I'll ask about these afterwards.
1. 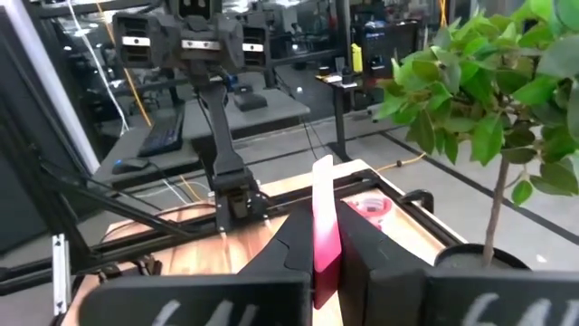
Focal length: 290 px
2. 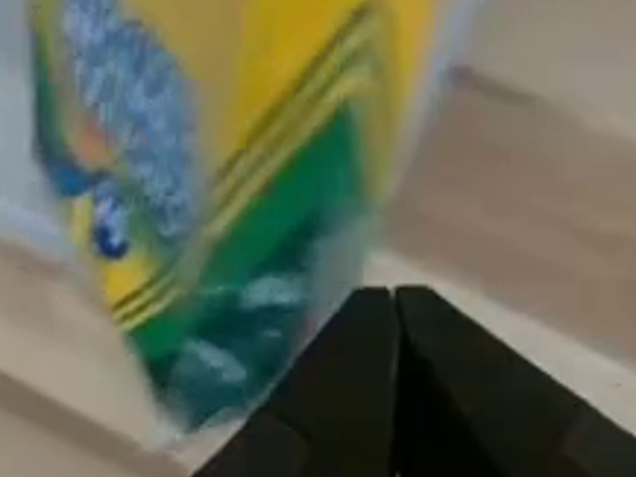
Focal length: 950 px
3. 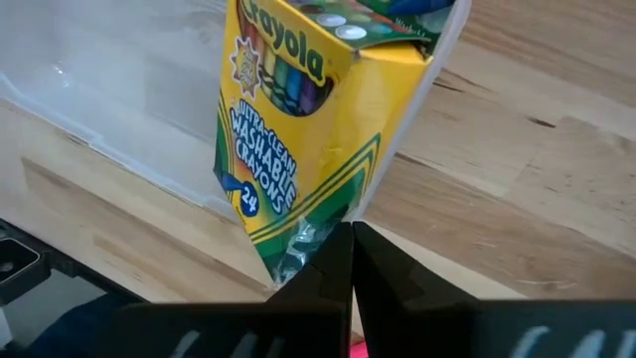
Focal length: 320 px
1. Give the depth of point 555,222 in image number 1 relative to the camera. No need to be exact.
It's roughly 6 ft from the lens.
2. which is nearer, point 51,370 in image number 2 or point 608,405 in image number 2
Point 608,405 in image number 2 is closer.
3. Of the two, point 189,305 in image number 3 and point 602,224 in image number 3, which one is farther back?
Probably point 602,224 in image number 3.
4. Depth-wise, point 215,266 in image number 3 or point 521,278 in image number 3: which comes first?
Point 521,278 in image number 3, it seems.
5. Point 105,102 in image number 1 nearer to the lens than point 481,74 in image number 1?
No.
